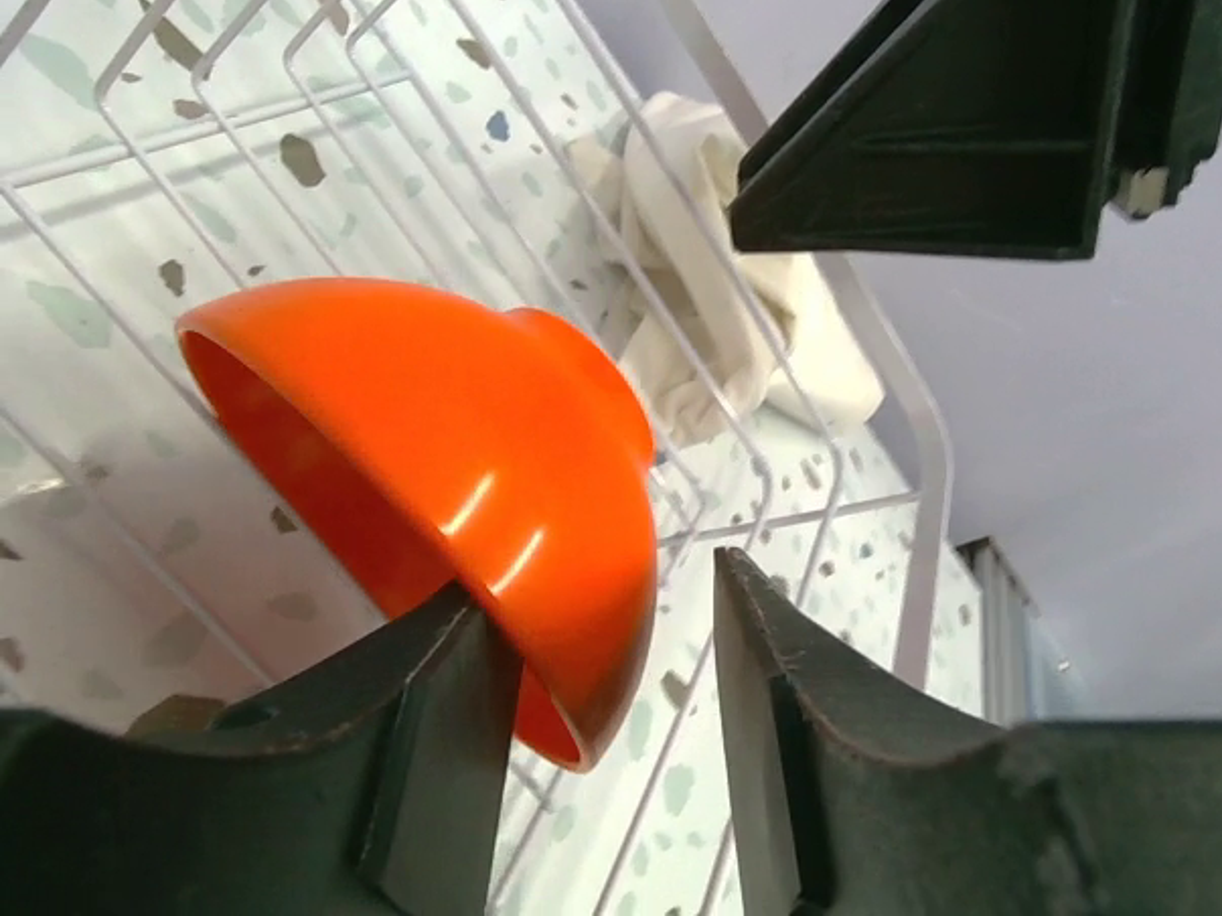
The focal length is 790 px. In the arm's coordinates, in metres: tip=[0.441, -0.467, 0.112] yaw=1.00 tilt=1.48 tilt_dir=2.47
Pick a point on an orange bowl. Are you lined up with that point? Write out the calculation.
Orange bowl: pixel (452, 438)
Where the gripper would land if lowered straight down: (617, 566)
Offset right in the picture ≈ -0.047 m
Offset up in the picture ≈ -0.001 m
Picture right, in the arm's axes = (cos(yaw), sin(yaw)) = (cos(1.00), sin(1.00)) = (0.540, 0.841)
Picture up, in the arm's axes = (-sin(yaw), cos(yaw)) = (-0.841, 0.540)
Move = offset right × picture right + offset up × picture up = -0.047 × (0.540, 0.841) + (-0.001) × (-0.841, 0.540) = (-0.025, -0.040) m
New position = tip + move = (0.441, -0.467) + (-0.025, -0.040) = (0.416, -0.507) m
Distance to move = √((-0.025)² + (-0.040)²) = 0.047 m
Lined up (within 0.02 m)? 0.047 ≥ 0.02, so no
